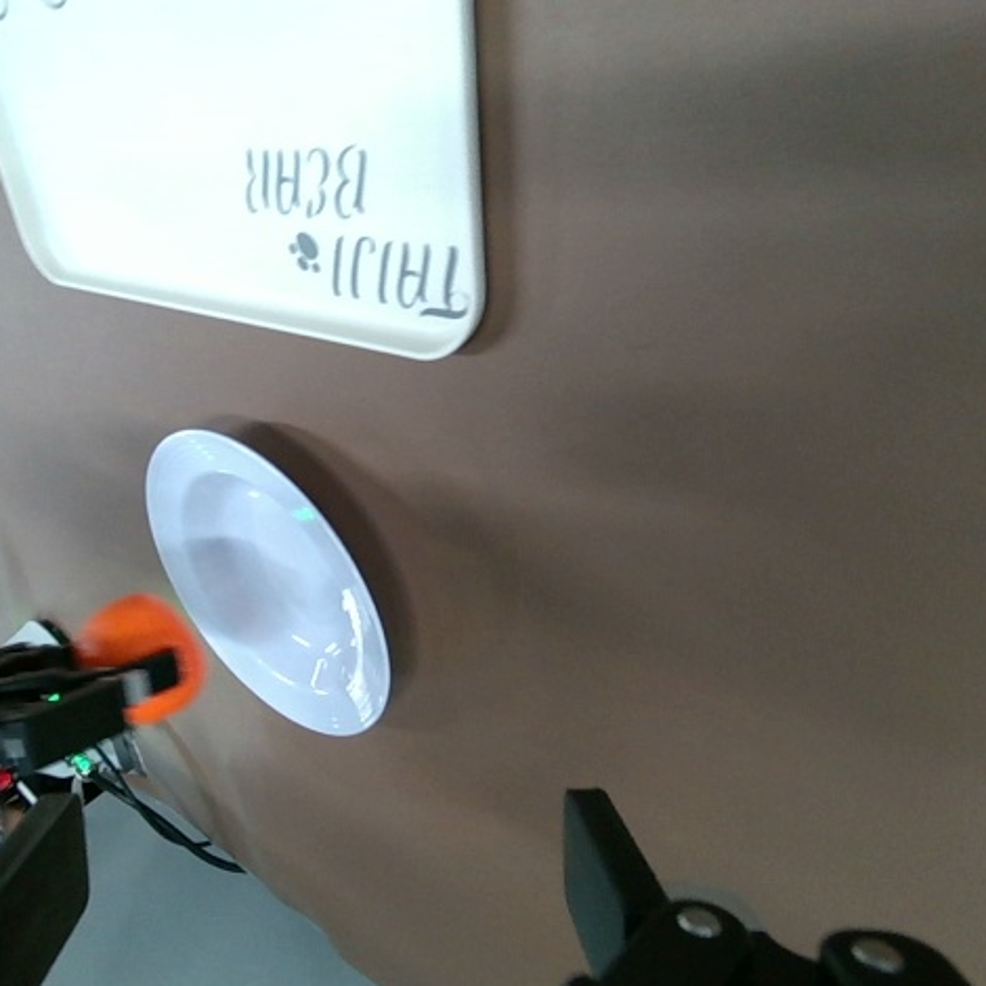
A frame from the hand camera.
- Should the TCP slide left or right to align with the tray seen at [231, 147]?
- Left
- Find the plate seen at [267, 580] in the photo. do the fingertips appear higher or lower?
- Lower
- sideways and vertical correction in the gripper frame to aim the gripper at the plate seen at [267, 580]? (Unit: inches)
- 2.4 inches left, 1.3 inches down
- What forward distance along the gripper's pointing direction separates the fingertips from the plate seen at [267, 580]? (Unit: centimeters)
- 38.3 centimeters
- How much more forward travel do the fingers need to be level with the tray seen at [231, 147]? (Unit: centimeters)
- 25.1 centimeters
